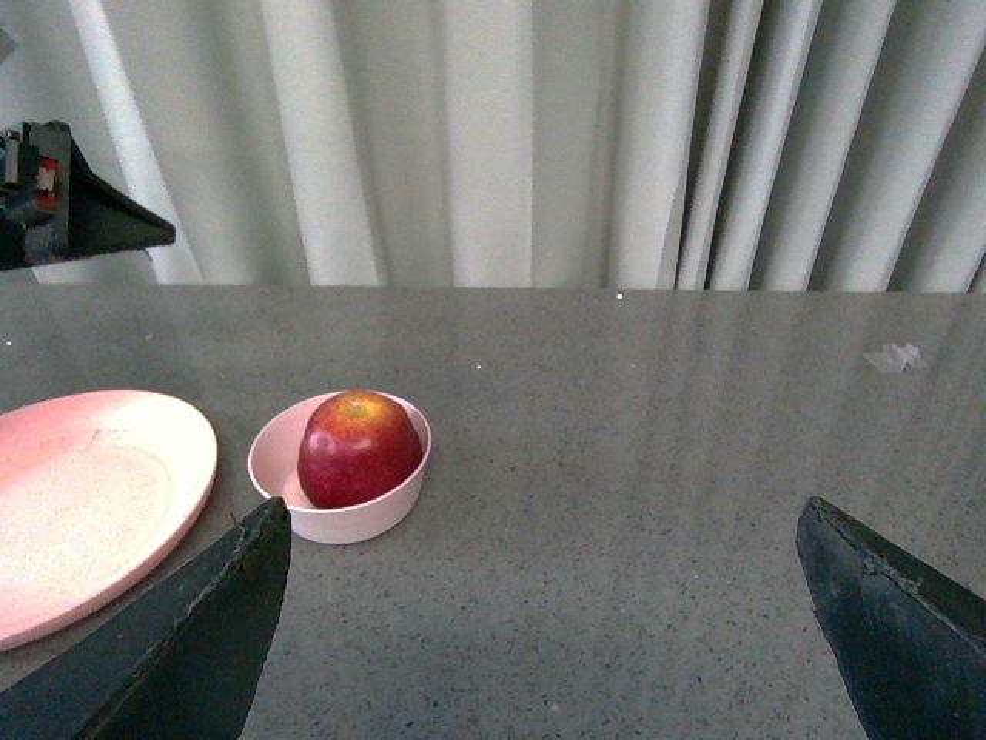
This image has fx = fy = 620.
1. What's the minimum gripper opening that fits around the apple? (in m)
0.08
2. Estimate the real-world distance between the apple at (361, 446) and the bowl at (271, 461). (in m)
0.08
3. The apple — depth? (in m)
0.38
